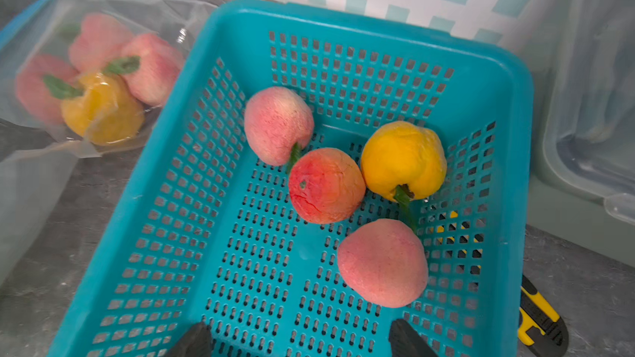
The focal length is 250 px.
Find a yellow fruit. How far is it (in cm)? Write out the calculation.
Location: (404, 160)
Edges: (366, 143), (438, 189)
Apparent span = sqrt((438 - 366)^2 + (189 - 143)^2) = 85 px
Physical span ≈ 7.6 cm
Distance from the camera = focal length * physical span / apparent span = 250 * 7.6 / 85 = 22.4 cm
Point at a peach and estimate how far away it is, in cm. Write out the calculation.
Location: (381, 263)
Edges: (351, 288), (420, 241)
Apparent span = sqrt((420 - 351)^2 + (288 - 241)^2) = 83 px
Physical span ≈ 6.6 cm
Distance from the camera = focal length * physical span / apparent span = 250 * 6.6 / 83 = 19.9 cm
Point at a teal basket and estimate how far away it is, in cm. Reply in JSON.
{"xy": [333, 18], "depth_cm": 21.4}
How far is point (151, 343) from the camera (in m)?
0.22
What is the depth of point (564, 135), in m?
0.17
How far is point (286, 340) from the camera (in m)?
0.24
